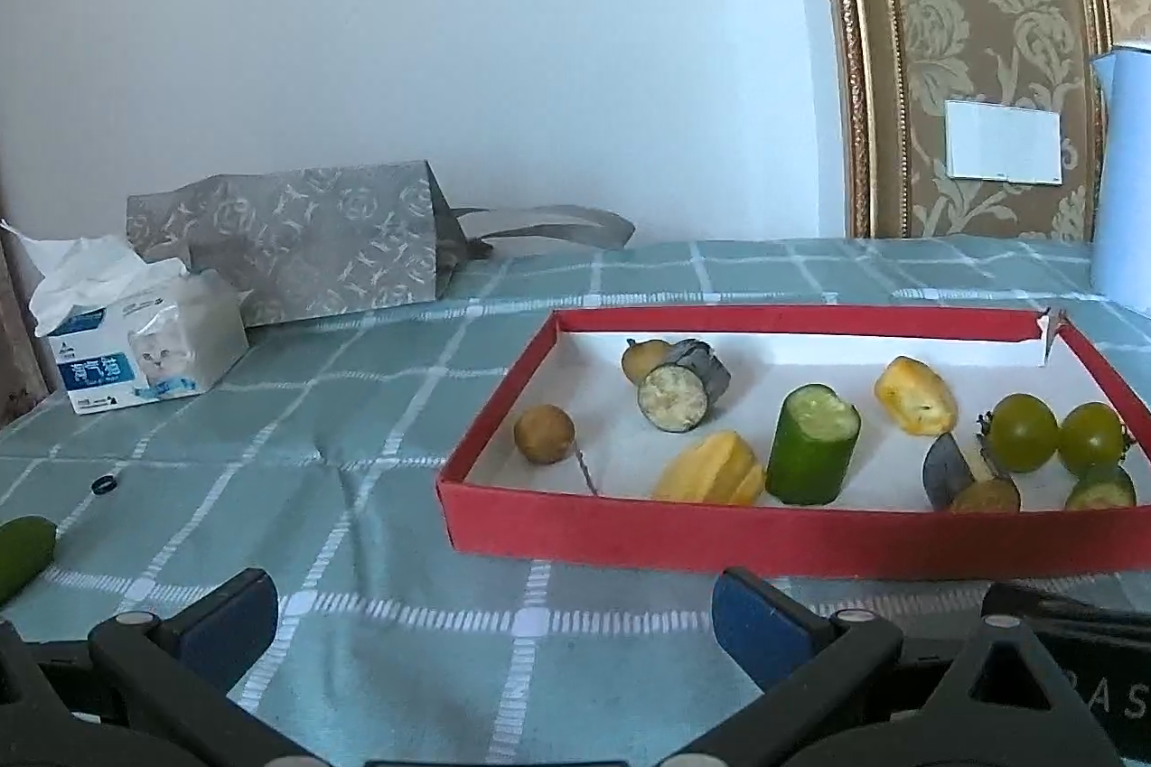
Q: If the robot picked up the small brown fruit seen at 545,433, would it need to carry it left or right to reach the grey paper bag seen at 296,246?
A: Left
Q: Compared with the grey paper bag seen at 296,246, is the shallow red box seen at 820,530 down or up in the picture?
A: Down
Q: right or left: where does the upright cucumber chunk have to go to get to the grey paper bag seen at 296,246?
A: Left
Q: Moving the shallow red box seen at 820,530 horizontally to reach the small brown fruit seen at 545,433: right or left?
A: Left
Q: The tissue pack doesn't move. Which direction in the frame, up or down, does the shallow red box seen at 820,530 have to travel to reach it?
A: Up
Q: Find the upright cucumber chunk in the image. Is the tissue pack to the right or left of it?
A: Left
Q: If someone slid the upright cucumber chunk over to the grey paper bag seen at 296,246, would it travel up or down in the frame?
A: Up
